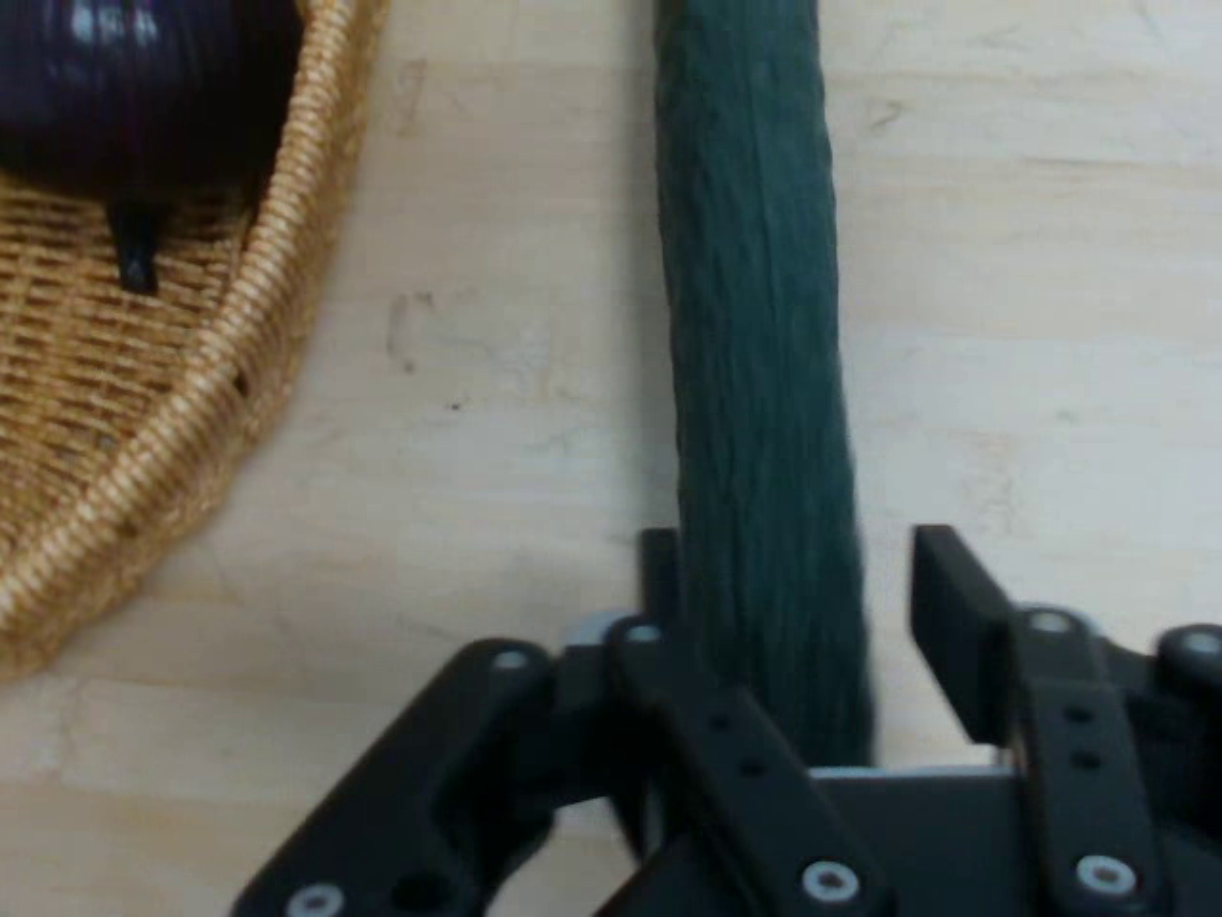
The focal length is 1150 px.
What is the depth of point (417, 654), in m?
0.26
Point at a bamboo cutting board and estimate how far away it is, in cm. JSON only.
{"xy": [497, 440], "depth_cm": 27.7}
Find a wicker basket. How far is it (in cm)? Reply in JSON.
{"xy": [172, 440], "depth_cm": 20.6}
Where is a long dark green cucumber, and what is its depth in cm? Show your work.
Pixel: (755, 287)
Edges: (674, 389), (841, 376)
Apparent span = sqrt((841 - 674)^2 + (389 - 376)^2) = 168 px
Actual span: about 3.0 cm
Distance from the camera = focal length * actual span / apparent span = 1150 * 3.0 / 168 = 20.5 cm
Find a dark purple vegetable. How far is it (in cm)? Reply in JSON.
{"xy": [115, 77], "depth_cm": 22.9}
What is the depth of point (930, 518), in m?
0.26
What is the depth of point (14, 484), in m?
0.28
